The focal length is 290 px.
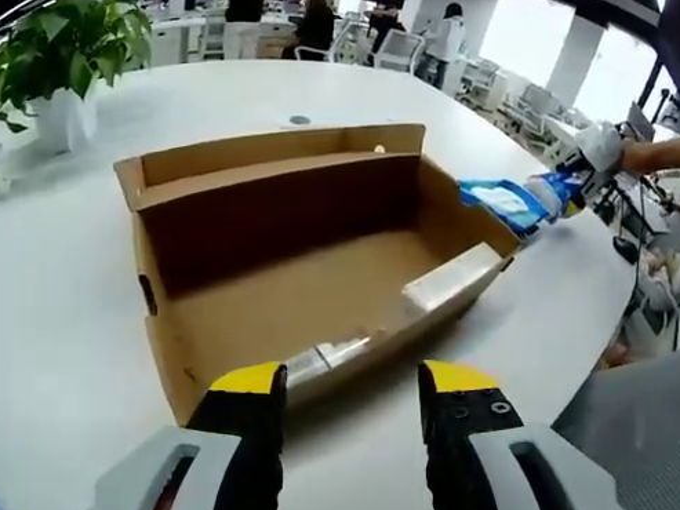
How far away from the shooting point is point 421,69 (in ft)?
10.493

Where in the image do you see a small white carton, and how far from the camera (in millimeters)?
(451, 280), 217 millimeters

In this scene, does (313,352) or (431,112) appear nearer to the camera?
(313,352)

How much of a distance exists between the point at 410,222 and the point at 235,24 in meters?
2.754

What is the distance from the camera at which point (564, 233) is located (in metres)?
0.438

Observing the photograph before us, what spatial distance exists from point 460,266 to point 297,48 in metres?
2.638

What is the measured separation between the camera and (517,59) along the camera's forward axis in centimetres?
350.0

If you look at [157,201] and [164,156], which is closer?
[157,201]

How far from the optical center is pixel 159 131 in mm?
409

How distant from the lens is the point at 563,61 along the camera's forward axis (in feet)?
9.235

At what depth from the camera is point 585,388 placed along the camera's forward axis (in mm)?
226

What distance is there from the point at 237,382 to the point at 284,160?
0.336 metres

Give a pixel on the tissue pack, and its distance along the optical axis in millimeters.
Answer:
(540, 192), 404 millimeters

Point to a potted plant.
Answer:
(51, 61)

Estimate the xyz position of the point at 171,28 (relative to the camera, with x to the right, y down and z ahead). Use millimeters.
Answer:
(-1669, -2118, 1797)

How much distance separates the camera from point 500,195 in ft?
1.273

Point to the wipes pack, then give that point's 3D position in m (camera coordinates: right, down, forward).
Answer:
(500, 203), at (0.225, -0.071, 0.362)

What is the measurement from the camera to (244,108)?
1.676ft

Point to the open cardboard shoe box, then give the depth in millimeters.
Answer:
(304, 268), 278 millimeters

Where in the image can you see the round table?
(14, 323)

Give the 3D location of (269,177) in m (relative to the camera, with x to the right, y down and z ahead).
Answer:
(-0.056, -0.061, 0.221)

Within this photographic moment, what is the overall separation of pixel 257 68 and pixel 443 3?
6358 millimetres

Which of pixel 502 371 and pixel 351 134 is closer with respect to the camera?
pixel 502 371
